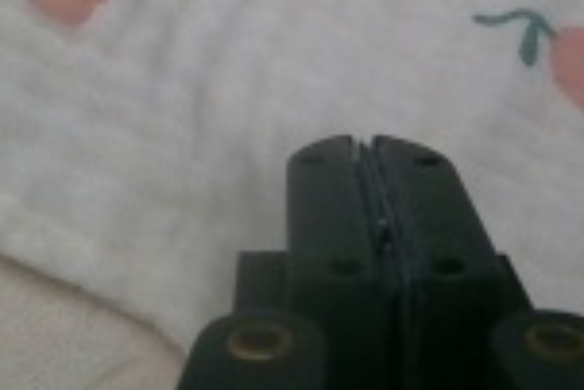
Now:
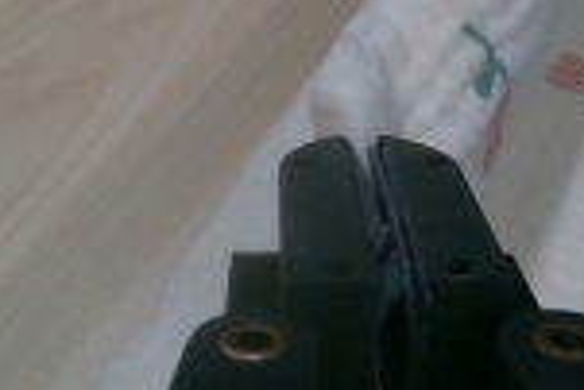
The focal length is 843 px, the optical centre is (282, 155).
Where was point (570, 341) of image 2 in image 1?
on the gripper
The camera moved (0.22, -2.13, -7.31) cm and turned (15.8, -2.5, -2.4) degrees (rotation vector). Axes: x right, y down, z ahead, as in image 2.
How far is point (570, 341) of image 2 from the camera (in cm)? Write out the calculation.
Match in image 1: it moves with the camera, so can't triangulate
Depth by eye ≈ 7.3 cm
